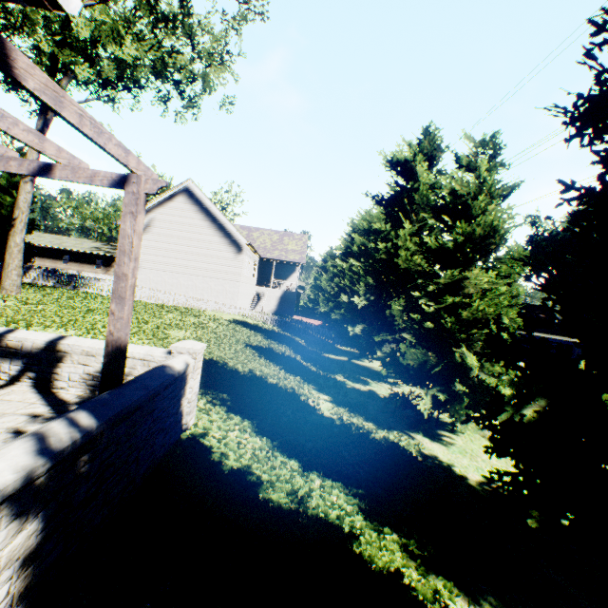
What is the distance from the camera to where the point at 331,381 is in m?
12.9

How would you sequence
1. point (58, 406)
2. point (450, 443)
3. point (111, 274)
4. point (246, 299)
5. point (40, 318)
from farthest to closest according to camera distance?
point (111, 274), point (246, 299), point (40, 318), point (450, 443), point (58, 406)

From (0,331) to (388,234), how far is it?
42.0 ft

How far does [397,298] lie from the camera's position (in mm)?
14406

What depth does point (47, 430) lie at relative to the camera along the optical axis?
2.12 m

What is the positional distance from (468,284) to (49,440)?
9747 mm

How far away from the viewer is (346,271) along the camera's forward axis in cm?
2477

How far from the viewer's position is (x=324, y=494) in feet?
15.0

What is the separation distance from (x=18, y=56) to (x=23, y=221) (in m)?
19.2

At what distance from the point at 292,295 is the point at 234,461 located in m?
31.3

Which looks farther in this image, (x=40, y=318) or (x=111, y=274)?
(x=111, y=274)

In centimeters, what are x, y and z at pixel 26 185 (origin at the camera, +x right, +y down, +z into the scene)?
(-1435, -611, 1570)

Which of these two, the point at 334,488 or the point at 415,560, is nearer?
the point at 415,560

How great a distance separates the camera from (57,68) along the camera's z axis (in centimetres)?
1530

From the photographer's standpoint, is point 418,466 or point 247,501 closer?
point 247,501

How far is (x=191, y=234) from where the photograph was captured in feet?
83.7

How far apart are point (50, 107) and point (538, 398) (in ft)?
18.2

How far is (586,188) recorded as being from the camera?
4.14 m

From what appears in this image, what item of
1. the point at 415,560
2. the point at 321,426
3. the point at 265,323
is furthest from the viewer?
the point at 265,323

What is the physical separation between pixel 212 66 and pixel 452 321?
16843 mm

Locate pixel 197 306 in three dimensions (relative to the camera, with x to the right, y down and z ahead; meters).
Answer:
(-8.39, 0.19, 23.88)

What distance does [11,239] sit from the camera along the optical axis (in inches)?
611

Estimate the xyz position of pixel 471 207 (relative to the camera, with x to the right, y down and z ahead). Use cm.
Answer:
(488, -281, 884)
